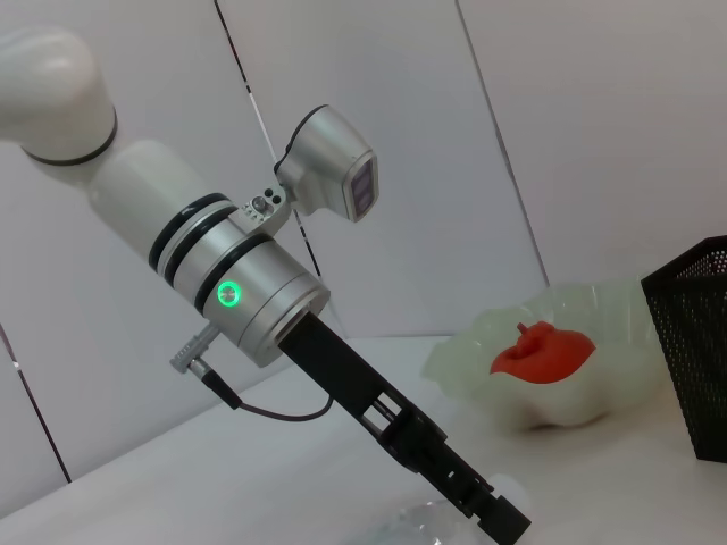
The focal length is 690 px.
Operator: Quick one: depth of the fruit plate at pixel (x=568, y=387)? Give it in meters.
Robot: 0.434
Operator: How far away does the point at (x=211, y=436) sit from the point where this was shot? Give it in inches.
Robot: 30.8
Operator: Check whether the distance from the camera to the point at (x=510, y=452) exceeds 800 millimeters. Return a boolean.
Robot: False
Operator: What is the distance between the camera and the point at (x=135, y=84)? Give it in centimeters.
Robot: 91.1
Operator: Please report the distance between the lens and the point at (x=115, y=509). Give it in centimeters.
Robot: 66.6
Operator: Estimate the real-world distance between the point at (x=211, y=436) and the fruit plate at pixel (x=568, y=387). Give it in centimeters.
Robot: 47.6
